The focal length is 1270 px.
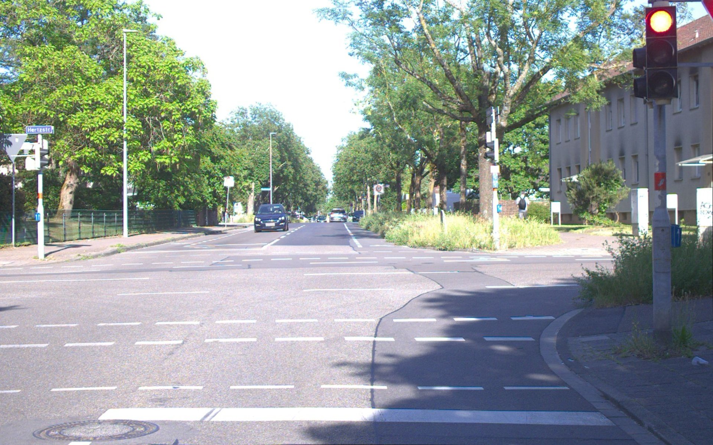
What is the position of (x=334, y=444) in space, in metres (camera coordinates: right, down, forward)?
(-0.12, 1.38, 7.80)

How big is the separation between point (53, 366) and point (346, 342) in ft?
9.80

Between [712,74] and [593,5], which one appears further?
[712,74]

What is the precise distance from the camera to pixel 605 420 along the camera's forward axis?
878 cm

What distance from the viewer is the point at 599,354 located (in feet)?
39.0

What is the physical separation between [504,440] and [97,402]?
10.4ft

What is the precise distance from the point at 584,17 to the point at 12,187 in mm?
20811

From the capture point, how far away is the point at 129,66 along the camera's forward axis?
195 feet

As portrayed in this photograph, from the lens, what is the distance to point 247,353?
12111mm

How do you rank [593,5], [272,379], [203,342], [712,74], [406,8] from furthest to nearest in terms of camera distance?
[712,74]
[406,8]
[593,5]
[203,342]
[272,379]

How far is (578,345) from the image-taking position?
41.8 ft

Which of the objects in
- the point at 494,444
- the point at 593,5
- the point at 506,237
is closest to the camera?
the point at 494,444

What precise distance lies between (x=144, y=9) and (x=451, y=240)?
91.5 feet

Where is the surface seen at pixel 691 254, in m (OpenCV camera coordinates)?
(4.30, 0.47, 16.24)

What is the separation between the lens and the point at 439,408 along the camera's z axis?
9142 mm

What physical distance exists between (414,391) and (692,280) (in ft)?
22.3

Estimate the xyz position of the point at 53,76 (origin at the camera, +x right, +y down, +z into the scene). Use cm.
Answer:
(-1233, -577, 5217)

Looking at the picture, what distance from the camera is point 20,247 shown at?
36609 millimetres

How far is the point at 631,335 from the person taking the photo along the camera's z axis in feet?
43.1

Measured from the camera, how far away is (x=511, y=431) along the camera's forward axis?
27.1ft

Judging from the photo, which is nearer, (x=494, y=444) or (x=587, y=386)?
(x=494, y=444)

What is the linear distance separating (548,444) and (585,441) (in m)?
0.24

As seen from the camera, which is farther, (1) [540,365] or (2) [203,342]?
(2) [203,342]
